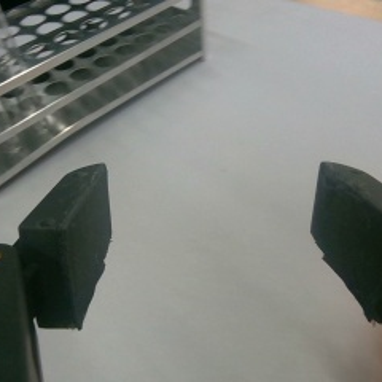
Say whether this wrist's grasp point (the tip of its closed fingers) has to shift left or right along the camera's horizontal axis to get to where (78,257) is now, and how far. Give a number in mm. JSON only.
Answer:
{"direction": "left", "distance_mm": 33}

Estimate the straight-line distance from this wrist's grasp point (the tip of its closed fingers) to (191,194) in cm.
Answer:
12.8

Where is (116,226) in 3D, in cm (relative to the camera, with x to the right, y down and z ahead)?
(-4.9, 2.3, 22.7)

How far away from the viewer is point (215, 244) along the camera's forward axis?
8.41 inches

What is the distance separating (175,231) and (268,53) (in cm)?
23.1

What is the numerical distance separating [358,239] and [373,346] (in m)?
0.120

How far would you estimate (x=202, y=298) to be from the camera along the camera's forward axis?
192 millimetres

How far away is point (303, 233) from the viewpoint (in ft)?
0.705

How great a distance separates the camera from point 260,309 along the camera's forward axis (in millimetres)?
186

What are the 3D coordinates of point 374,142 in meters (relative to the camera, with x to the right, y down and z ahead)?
(0.139, -0.037, 0.263)

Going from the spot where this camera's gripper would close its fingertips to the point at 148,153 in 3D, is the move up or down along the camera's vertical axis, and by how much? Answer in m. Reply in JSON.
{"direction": "up", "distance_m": 0.036}

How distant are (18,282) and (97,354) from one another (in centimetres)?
13.4

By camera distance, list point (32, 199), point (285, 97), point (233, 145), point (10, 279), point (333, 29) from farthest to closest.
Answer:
1. point (333, 29)
2. point (285, 97)
3. point (233, 145)
4. point (32, 199)
5. point (10, 279)

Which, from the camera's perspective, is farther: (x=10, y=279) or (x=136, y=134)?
(x=136, y=134)

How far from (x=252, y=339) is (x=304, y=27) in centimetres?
34.5

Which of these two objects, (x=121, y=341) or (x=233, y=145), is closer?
(x=121, y=341)

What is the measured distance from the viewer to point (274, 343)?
0.174 metres

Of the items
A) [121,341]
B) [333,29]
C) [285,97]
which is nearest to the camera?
[121,341]

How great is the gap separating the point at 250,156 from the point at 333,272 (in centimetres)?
10.3

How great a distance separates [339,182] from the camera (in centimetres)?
8.9

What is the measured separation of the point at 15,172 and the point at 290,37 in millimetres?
306

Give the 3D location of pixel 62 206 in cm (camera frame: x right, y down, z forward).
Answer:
(-2.9, 0.3, 7.8)

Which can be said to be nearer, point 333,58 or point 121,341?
point 121,341

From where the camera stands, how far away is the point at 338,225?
0.298ft

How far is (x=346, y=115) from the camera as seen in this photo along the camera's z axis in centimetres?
28.4

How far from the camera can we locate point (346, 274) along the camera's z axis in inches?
3.47

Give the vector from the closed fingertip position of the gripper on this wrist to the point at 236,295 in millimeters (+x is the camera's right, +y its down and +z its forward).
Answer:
(17, 51, 79)
